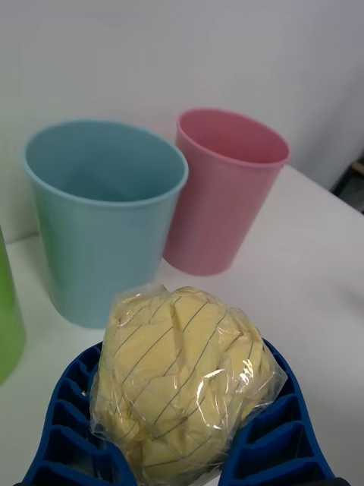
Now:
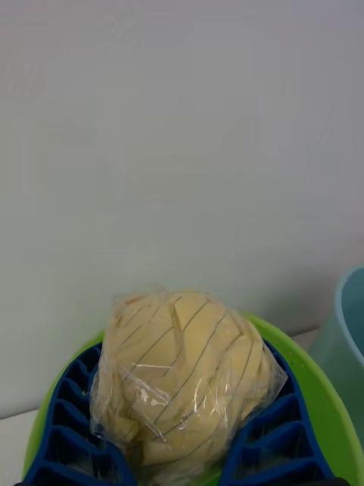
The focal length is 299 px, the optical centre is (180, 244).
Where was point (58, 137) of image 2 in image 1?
out of view
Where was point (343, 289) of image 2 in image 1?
[39, 134]
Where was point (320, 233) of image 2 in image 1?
[61, 115]
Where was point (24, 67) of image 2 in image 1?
out of view
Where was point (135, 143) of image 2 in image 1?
out of view
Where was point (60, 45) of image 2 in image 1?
out of view
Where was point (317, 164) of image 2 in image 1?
[31, 43]
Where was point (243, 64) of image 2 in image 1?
out of view
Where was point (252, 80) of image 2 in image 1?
out of view
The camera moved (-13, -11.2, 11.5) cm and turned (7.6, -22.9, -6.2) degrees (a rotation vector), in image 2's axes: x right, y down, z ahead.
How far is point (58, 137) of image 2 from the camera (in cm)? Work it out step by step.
Same point in image 1: out of view, so can't triangulate
Estimated depth ≈ 22.6 cm
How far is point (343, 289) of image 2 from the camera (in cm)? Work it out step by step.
Same point in image 1: (39, 134)
Lens distortion: small
With the camera's turn undone = (39, 134) rotated by (-7.6, 22.9, 6.2) degrees = (179, 178)
Parallax in x = 179 − 343 = -164 px
Pixels from centre = 179 − 180 = -1 px
Depth = (focal length × move right − pixels from centre × move ahead) / parallax = (299 × (-13) − (-1) × 11.5) / (-164) = (-3887 − (-11.5)) / (-164) = -3875.5 / (-164) = 23.6 cm
